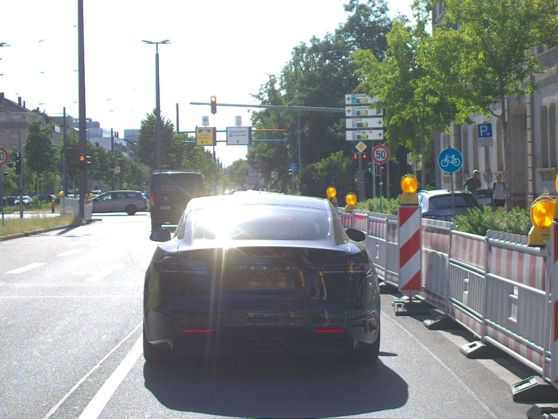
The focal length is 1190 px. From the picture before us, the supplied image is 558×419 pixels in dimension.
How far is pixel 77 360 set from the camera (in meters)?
10.5

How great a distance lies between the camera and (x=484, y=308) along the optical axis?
444 inches

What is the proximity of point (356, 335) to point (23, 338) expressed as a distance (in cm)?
435

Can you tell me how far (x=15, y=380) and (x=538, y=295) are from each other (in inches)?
162

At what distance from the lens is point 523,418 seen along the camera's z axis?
785 cm

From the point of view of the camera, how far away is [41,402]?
27.7 ft

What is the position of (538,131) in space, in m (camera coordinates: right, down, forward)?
(8.68, -2.59, 39.76)

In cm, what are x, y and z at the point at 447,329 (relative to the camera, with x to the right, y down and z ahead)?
(179, 127, 1268)

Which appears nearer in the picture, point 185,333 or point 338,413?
point 338,413

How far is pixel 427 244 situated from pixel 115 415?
23.4 ft

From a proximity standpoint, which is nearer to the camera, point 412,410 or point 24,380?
point 412,410

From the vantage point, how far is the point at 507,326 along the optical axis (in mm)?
10089

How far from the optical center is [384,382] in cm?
937

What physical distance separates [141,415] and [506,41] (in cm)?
2001

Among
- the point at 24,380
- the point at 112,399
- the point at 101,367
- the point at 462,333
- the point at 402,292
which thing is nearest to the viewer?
the point at 112,399

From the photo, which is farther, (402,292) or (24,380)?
(402,292)

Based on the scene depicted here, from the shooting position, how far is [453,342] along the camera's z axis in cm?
1186

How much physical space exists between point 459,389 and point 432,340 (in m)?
2.88

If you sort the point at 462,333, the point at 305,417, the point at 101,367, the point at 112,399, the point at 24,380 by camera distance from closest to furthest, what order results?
1. the point at 305,417
2. the point at 112,399
3. the point at 24,380
4. the point at 101,367
5. the point at 462,333

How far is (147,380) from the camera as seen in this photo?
9.54 meters

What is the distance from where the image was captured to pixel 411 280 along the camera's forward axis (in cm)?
1454

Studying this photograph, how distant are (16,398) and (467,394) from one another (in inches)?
128

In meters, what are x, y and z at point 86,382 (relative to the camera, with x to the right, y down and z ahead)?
(-1.50, 1.33, 9.33)
